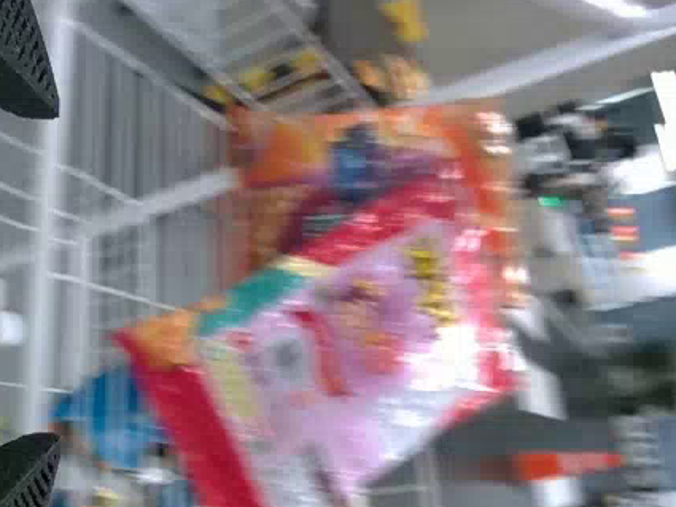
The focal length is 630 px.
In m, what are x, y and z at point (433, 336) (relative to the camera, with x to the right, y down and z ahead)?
(0.059, 0.052, 0.395)

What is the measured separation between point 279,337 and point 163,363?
0.219ft

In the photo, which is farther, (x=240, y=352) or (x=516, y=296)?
(x=516, y=296)

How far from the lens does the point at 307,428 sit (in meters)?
0.374

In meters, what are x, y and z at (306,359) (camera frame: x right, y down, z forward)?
(-0.019, 0.063, 0.367)

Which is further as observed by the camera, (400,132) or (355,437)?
(400,132)

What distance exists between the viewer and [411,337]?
389 millimetres

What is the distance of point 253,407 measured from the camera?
36.6 cm

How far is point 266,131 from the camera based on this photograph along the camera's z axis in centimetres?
49.8

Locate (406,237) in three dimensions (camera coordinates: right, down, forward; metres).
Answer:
(0.043, -0.010, 0.399)

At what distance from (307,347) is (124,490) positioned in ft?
0.657

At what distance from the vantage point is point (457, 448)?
334.9cm

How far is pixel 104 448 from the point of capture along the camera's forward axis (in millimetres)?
452

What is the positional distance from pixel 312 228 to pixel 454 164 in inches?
4.32

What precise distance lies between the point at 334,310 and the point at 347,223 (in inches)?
2.32

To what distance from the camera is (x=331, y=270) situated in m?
0.374

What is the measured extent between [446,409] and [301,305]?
12.0cm

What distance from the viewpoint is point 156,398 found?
0.354 m

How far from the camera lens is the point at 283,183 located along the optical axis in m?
0.472

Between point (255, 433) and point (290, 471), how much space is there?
3.3cm
